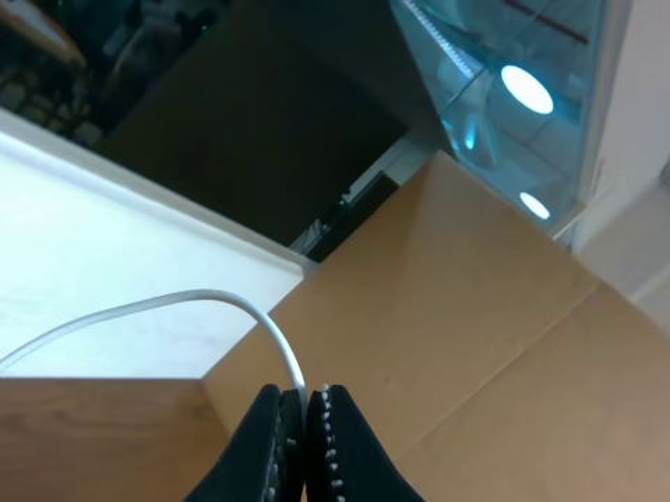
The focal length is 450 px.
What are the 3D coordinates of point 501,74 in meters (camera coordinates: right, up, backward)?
(0.973, 1.036, -2.717)

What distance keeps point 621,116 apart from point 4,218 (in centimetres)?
187.6

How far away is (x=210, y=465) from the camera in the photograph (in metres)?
0.881

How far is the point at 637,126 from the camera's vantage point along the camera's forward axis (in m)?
1.885

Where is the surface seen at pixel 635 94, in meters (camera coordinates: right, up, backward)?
(1.007, 0.528, -1.581)

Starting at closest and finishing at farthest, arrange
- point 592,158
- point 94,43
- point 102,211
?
point 102,211 < point 94,43 < point 592,158

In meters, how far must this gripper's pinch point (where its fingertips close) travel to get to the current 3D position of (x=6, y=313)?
0.653

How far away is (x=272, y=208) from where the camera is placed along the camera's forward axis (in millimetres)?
1013

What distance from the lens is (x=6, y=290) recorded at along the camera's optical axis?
0.554 m

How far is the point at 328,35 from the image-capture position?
835mm

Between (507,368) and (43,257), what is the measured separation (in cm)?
76.4

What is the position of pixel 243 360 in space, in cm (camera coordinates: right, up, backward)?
(-21.2, -25.3, -103.3)

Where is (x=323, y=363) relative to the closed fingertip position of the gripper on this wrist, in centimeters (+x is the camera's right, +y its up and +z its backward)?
(-1.9, -20.3, -86.3)

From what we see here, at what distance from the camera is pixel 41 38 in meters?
1.596

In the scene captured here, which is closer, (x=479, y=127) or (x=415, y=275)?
(x=415, y=275)

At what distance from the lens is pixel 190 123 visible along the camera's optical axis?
2.706ft

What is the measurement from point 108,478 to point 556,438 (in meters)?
0.732

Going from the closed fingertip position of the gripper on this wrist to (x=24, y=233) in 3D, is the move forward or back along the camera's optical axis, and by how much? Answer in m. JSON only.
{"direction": "forward", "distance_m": 0.422}

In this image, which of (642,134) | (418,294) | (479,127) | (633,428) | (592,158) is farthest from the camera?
(479,127)

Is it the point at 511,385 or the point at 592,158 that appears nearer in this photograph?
the point at 511,385

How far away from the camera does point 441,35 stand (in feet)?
9.570

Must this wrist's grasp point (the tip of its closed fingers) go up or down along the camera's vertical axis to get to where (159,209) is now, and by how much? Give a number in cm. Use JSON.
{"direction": "up", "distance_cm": 9.2}

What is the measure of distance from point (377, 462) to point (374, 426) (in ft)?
2.900

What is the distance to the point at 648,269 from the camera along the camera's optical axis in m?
3.059

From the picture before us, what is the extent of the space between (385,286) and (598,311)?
377mm

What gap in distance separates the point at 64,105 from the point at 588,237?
319.2 cm
